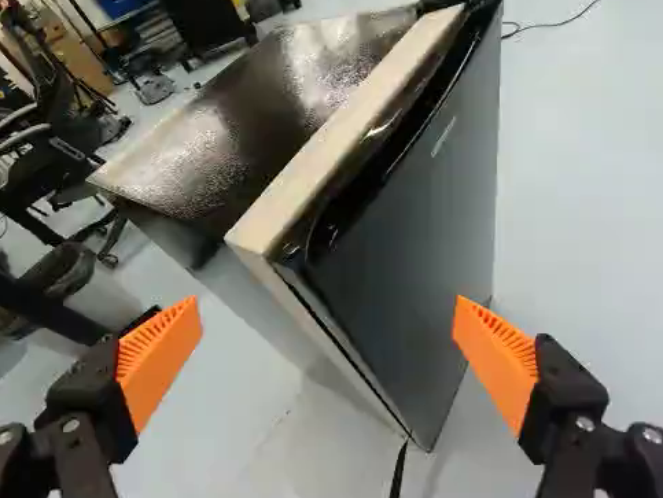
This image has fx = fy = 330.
[request] From where this photo was taken, how far away is the surface at (332, 266)? Roughly is fine.
[reply] 25 centimetres
[request] How far off is the surface at (529, 206) from whoever took this picture? Roughly is fine.
[reply] 110 centimetres
[request] So which is further, the surface at (2, 329) or the surface at (56, 15)?
[reply] The surface at (56, 15)
